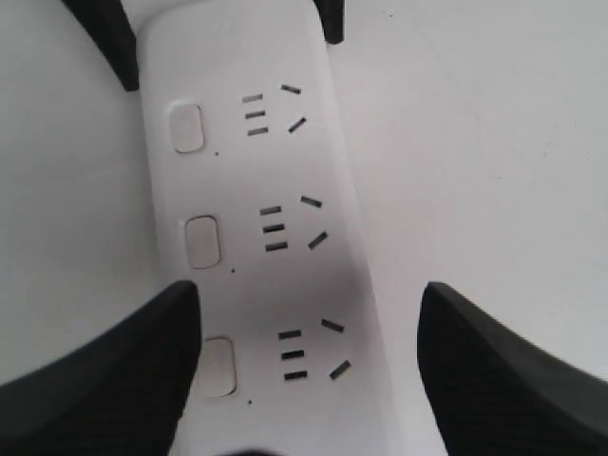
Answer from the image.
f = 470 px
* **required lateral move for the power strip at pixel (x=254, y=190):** left
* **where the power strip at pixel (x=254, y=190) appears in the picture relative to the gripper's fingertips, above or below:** above
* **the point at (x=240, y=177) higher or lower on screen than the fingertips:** higher
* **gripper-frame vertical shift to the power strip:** up 0.023 m
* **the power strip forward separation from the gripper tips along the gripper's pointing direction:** 0.055 m
